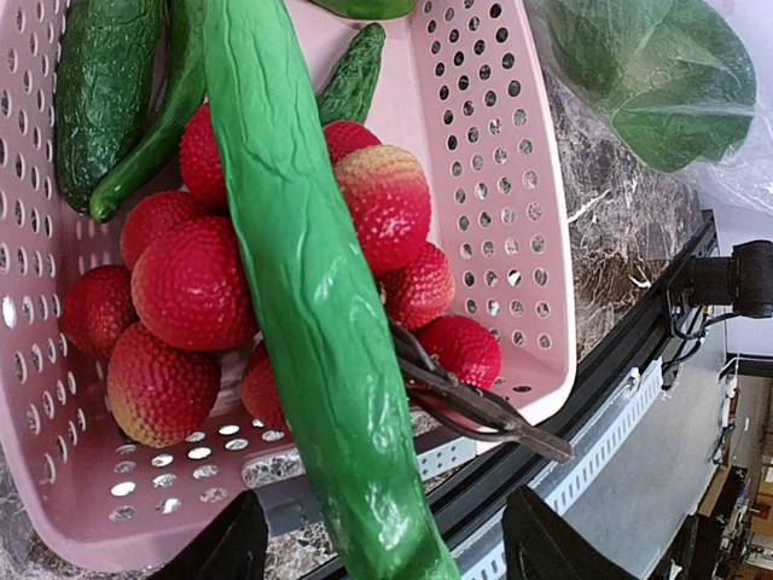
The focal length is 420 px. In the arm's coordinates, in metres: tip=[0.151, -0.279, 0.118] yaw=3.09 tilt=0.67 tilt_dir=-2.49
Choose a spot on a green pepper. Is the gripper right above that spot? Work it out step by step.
Green pepper: pixel (315, 295)
Where the gripper would land: (385, 511)
Offset right in the image ~ -0.015 m
Offset up in the image ~ 0.053 m
Image right, in the arm's axes = (cos(yaw), sin(yaw)) = (cos(3.09), sin(3.09)) = (-0.999, 0.052)
Image up, in the arm's axes = (-sin(yaw), cos(yaw)) = (-0.052, -0.999)
Move = offset right * image right + offset up * image up = -0.015 * (-0.999, 0.052) + 0.053 * (-0.052, -0.999) = (0.012, -0.054) m
Target = tip + move = (0.151, -0.279) + (0.012, -0.054) = (0.163, -0.333) m
Distance to move = sqrt(0.012**2 + (-0.054)**2) = 0.055 m
Lined up (within 0.02 m)? 0.055 >= 0.02, so no
